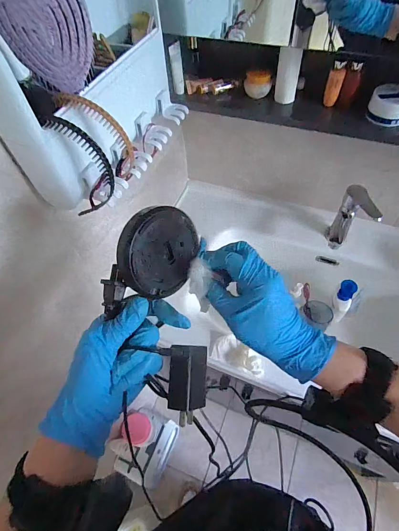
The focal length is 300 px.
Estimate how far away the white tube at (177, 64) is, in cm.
60.9
